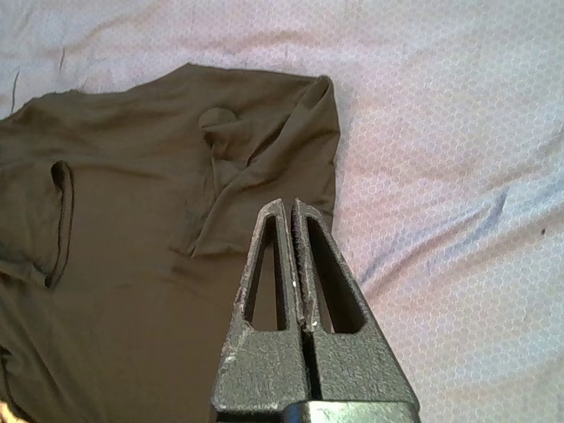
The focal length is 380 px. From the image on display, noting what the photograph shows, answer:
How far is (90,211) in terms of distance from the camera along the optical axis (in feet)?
1.473

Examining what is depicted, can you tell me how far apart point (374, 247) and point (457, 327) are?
0.342 ft

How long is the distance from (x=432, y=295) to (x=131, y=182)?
35.2 cm

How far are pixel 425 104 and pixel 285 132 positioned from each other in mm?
141

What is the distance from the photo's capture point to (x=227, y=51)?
44.4cm

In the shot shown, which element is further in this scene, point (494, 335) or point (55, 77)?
point (55, 77)

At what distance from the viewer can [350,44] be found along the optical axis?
40.9 centimetres

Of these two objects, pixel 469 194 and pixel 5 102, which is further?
pixel 5 102

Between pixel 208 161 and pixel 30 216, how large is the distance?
0.256 metres

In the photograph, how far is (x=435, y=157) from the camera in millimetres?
378

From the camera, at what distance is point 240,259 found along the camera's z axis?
1.334 ft

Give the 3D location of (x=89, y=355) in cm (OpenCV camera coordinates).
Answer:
(-23.9, 17.8, 45.0)

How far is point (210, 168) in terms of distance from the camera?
427 mm

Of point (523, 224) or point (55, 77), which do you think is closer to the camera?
point (523, 224)

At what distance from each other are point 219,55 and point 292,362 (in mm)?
435

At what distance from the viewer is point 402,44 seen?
39.4 centimetres

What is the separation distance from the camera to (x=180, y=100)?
1.430 ft

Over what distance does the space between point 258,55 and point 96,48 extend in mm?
223

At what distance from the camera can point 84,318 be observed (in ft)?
1.473

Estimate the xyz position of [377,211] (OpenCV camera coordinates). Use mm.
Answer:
(95, 1, 388)

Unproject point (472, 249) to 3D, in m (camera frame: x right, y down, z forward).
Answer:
(0.175, 0.036, 0.361)
